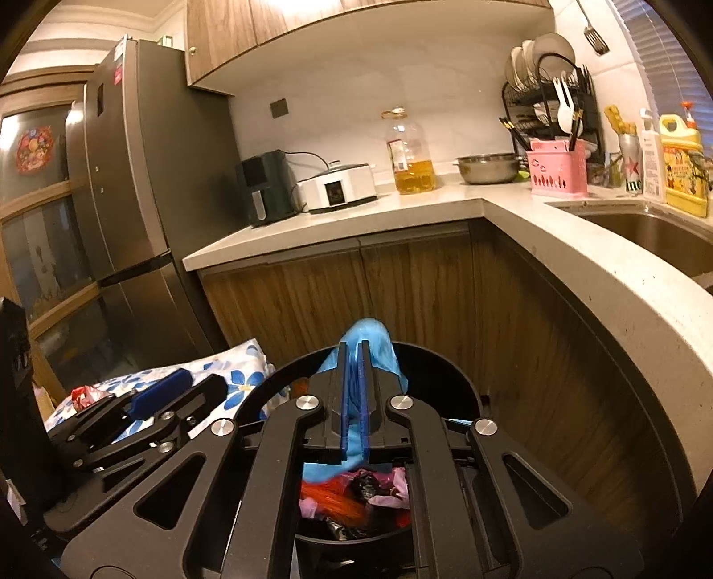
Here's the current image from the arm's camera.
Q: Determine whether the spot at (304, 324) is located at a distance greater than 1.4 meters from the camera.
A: No
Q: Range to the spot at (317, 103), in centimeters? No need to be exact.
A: 105 centimeters
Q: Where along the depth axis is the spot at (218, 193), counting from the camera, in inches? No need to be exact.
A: 42 inches
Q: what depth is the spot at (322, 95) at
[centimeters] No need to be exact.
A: 103 centimeters
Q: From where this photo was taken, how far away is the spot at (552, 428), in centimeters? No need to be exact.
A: 29 centimeters
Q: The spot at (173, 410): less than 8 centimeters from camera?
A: No
